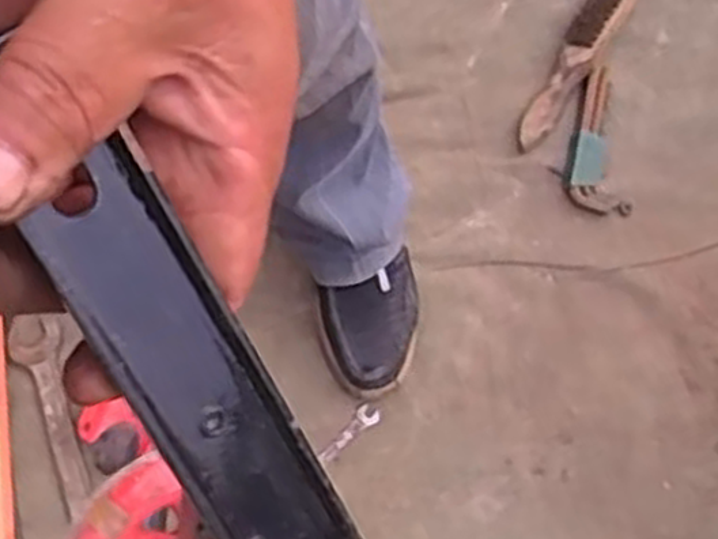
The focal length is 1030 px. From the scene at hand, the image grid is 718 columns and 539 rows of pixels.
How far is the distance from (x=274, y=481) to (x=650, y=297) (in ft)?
2.965

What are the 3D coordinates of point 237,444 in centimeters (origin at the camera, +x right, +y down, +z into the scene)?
(-3.0, 4.3, 25.0)

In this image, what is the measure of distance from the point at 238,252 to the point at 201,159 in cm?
2.4

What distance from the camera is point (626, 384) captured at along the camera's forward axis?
3.502 ft

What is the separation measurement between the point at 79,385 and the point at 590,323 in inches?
35.84

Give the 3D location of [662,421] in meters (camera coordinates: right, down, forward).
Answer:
(0.302, 0.152, 1.056)

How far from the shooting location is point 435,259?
1100 mm

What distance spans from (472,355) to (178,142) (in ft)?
2.823

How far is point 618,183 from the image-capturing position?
3.749 feet

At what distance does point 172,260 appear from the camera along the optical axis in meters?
0.236

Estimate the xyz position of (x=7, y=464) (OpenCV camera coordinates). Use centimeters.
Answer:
(-34.9, 19.3, 99.2)

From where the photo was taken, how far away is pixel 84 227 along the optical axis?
0.736ft

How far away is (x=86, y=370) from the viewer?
231 mm

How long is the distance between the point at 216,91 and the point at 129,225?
1.42 inches

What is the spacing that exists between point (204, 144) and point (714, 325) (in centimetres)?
94.4

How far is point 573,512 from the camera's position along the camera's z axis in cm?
102.6

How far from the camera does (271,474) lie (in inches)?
10.05

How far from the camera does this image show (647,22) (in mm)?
1211
